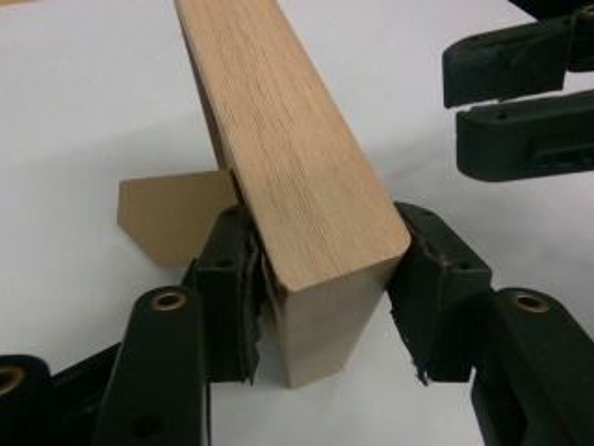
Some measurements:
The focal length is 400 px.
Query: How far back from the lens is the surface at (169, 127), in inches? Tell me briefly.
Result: It's 9.7 in away.
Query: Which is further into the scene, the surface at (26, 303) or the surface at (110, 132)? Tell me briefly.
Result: Looks like the surface at (110, 132).
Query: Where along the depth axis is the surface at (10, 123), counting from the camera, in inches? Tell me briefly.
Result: The camera is 8.8 in from the surface at (10, 123).
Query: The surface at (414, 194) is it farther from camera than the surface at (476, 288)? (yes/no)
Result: yes
